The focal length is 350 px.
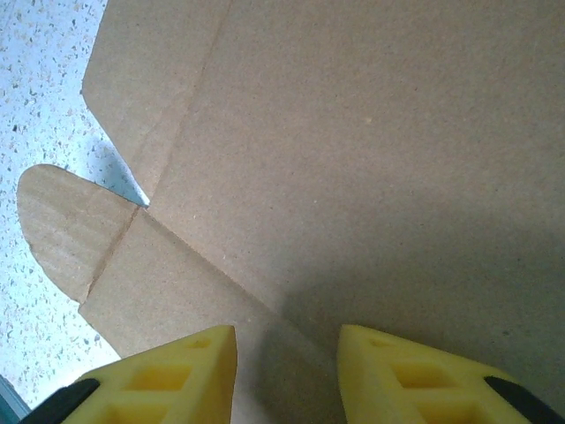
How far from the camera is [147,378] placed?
7.0cm

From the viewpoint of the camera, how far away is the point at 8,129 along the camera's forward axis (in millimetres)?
186

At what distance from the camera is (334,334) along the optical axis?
9.6cm

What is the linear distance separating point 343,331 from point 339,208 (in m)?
0.033

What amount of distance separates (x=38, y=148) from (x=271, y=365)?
15.8cm

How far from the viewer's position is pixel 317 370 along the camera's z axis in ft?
0.319

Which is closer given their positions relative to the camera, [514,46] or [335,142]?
[514,46]

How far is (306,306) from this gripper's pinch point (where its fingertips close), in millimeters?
12

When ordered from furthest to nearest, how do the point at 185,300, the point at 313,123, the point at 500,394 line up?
the point at 185,300
the point at 313,123
the point at 500,394

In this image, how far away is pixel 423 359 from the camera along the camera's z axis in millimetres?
70

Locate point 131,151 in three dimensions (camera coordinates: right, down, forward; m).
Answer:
(-0.061, -0.026, 0.138)

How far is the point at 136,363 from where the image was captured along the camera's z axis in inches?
2.75

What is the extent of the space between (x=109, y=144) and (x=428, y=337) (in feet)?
0.454

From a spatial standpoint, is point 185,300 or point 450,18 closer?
point 450,18

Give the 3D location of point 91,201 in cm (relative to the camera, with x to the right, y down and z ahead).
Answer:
(-8.2, -0.6, 14.7)

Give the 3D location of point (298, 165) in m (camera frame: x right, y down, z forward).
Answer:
(0.004, -0.015, 0.101)

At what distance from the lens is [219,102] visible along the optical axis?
0.116m

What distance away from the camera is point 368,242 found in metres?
0.091

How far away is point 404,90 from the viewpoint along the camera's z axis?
87 mm

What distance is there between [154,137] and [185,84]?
0.077 feet

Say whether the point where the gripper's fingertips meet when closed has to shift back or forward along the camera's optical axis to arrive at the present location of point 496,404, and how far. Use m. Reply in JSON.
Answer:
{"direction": "back", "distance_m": 0.038}

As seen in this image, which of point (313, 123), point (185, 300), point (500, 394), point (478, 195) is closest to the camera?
point (500, 394)

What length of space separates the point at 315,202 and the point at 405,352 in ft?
0.146

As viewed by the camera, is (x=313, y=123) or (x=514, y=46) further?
(x=313, y=123)

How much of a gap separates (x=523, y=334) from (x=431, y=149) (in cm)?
4.6

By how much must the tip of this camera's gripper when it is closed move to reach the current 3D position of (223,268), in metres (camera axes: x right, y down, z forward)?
(-0.021, -0.017, 0.020)

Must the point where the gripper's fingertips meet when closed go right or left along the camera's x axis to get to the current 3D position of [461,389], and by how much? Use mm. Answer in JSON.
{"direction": "right", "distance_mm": 29}
